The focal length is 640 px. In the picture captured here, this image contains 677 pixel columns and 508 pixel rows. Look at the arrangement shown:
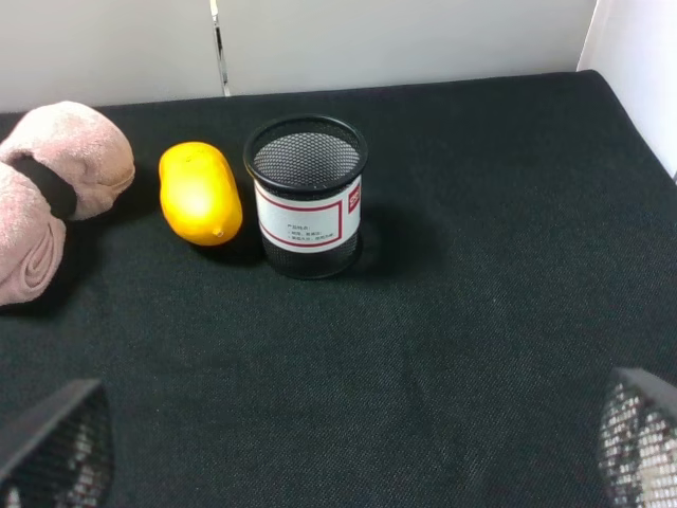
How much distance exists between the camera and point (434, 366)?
446 mm

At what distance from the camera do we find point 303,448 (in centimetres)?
40.4

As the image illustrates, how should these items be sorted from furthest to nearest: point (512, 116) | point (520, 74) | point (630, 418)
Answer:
1. point (520, 74)
2. point (512, 116)
3. point (630, 418)

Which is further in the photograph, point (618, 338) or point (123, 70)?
point (123, 70)

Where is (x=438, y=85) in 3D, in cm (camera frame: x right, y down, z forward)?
(10.4, -18.1, 68.9)

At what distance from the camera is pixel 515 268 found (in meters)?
0.511

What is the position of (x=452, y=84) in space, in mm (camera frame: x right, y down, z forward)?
(119, -183, 691)

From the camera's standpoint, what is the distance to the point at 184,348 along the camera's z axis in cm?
45.4

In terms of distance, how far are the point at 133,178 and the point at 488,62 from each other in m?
0.409

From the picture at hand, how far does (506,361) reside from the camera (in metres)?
0.450

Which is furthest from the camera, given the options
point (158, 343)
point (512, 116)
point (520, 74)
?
point (520, 74)

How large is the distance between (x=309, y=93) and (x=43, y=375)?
1.263 feet

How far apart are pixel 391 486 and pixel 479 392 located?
3.54 inches

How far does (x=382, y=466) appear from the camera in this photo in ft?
1.301

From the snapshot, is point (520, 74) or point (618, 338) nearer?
point (618, 338)

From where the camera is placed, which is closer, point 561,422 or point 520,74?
point 561,422

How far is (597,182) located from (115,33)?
485 millimetres

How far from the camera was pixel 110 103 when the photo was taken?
0.699 meters

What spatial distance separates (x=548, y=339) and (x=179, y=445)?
0.263 meters

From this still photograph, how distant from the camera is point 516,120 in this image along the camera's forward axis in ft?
2.123

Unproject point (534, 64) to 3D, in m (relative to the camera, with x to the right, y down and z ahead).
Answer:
(0.220, -0.217, 0.738)

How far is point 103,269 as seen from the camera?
50.5cm

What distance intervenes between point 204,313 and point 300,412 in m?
0.110
